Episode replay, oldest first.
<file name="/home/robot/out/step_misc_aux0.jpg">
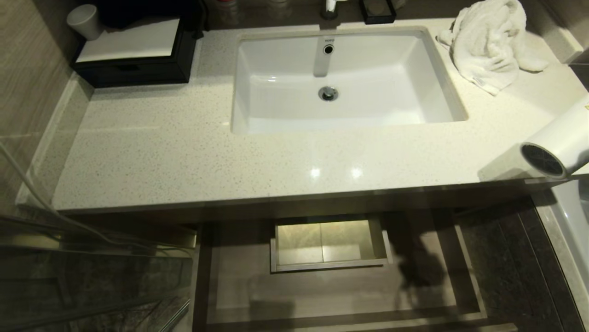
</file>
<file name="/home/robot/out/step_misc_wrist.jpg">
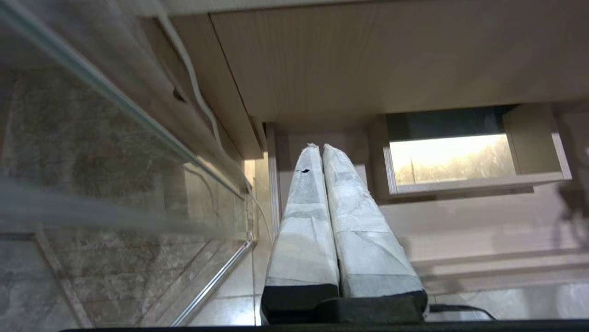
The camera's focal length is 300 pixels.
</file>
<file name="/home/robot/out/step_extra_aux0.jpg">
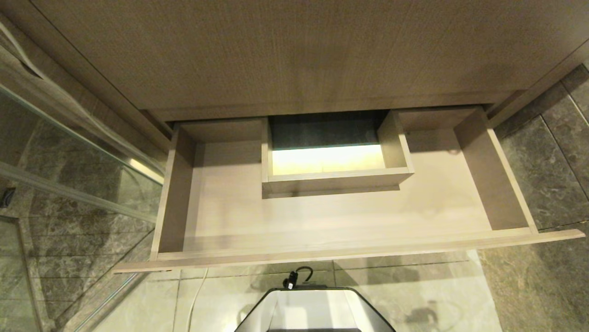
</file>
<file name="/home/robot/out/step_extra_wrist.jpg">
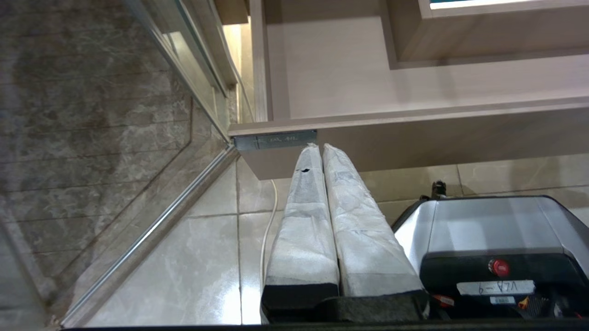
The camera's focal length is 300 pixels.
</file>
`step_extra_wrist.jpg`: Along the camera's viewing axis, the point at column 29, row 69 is 75.5 cm out.
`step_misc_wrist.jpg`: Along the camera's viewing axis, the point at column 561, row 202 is 72.5 cm out.
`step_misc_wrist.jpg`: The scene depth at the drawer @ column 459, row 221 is 70.6 cm.
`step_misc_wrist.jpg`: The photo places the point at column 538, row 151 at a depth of 64.9 cm.
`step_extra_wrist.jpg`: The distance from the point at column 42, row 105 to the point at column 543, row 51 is 109.4 cm.
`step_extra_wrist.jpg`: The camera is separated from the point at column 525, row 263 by 45.1 cm.
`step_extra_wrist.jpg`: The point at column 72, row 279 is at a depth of 63.0 cm.
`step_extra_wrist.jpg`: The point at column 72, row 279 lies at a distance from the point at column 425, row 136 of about 73.3 cm.
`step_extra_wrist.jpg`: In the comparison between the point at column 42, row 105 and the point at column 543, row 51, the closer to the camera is the point at column 543, row 51.
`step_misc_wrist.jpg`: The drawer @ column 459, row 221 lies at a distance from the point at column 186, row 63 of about 69.2 cm.
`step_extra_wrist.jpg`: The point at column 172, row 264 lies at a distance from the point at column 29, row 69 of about 61.6 cm.
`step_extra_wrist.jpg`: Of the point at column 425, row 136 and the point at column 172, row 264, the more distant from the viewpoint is the point at column 172, row 264.
